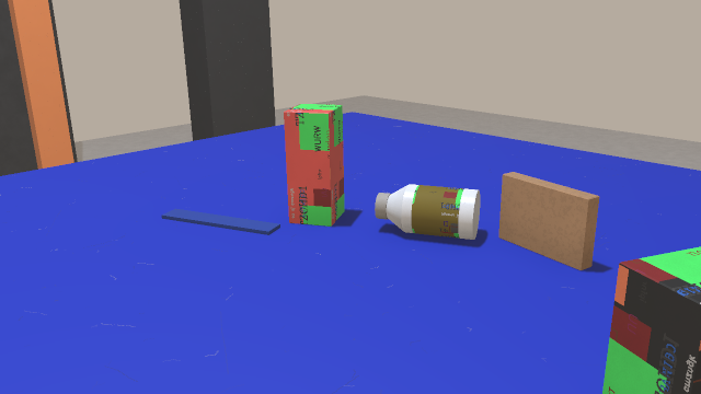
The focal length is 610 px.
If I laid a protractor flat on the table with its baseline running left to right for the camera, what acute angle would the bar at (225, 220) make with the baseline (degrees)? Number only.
24
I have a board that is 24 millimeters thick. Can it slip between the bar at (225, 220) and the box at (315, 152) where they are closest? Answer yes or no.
No
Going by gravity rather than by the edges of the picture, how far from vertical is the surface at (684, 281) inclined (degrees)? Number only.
90
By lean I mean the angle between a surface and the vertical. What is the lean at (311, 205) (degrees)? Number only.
0
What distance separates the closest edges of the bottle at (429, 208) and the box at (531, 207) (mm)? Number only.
24
